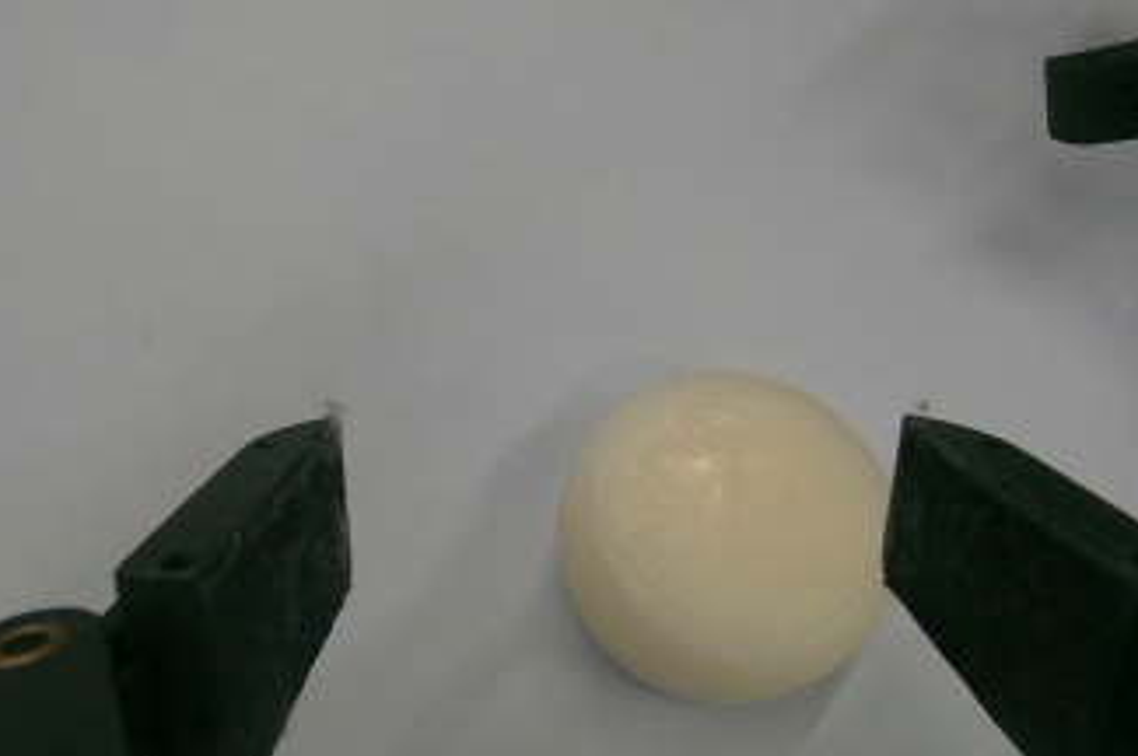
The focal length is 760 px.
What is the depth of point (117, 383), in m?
0.200
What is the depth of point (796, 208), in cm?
23.5
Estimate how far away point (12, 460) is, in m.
0.188
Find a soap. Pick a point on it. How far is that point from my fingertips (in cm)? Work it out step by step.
Where the fingertips would meet: pixel (604, 470), depth ≈ 11.4 cm
Soap: pixel (726, 495), depth ≈ 14.7 cm
Ahead = object depth − fingertip depth = 14.7 − 11.4 = 3.3 cm
Right of the fingertips ≈ 2.6 cm
Down from the fingertips ≈ 0.7 cm
Total distance = √(ahead² + right² + down²) = √(3.3² + 2.6² + 0.7²) = 4.3 cm
